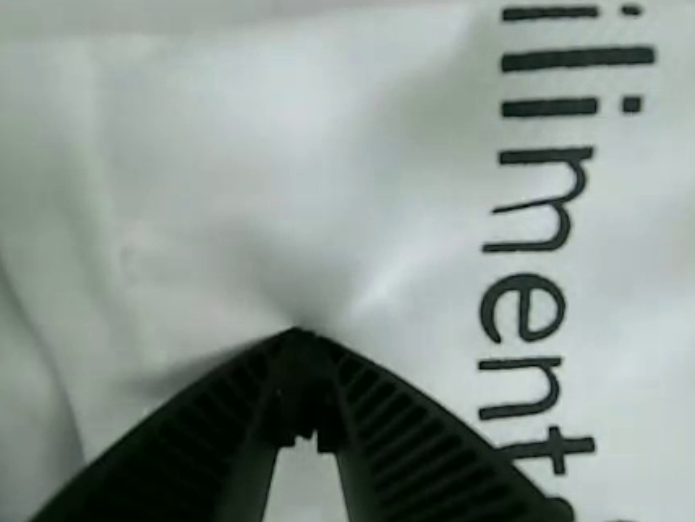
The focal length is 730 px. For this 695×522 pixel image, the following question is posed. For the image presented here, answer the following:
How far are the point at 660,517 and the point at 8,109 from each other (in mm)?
149

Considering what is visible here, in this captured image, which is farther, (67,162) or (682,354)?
(682,354)

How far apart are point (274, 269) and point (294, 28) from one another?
0.140 feet

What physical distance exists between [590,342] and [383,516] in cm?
7.4

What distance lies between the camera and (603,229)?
0.139 meters

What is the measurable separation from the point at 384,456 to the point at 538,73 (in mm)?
74

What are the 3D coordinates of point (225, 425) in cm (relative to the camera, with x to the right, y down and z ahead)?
(-1.8, 2.4, 10.7)

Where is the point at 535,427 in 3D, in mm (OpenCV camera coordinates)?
(38, 33, 148)

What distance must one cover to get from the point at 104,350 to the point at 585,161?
95mm

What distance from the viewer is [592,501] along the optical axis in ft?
0.500

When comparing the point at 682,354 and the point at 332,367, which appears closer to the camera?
the point at 332,367

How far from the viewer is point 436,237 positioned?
0.136 meters

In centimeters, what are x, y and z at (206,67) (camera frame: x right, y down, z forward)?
(-2.4, -3.3, 12.3)

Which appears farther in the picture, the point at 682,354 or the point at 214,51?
the point at 682,354

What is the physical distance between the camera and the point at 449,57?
5.06 inches

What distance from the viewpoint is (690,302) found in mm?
146

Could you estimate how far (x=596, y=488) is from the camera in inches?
5.99

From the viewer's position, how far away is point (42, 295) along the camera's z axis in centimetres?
12.9

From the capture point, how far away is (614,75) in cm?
13.3

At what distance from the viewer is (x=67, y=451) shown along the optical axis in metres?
0.139

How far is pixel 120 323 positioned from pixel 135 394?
0.046 feet
